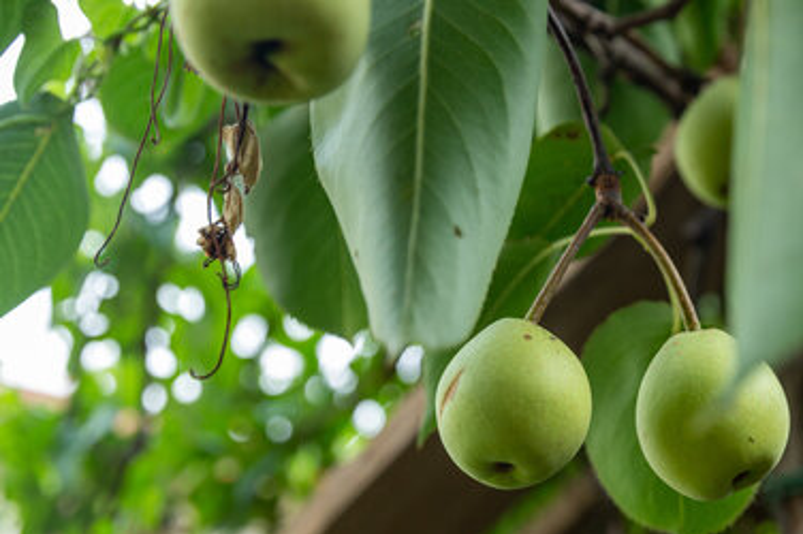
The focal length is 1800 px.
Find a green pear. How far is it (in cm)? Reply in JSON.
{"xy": [710, 417], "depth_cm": 35.5}
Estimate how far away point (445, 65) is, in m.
0.358
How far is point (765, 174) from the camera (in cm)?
26.9
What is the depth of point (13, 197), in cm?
43.0
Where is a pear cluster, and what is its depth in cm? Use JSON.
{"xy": [552, 413], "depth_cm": 36.9}
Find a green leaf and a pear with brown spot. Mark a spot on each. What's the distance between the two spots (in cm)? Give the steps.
Green leaf: pixel (620, 430), depth ≈ 43.3 cm
Pear with brown spot: pixel (513, 404), depth ≈ 36.6 cm
Gap in the image plane ≈ 2.4 cm
Depth gap = 43.3 - 36.6 = 6.7 cm
Straight-line distance = sqrt(gap in the image plane^2 + depth gap^2) = sqrt(2.4^2 + 6.7^2) = 7.1 cm
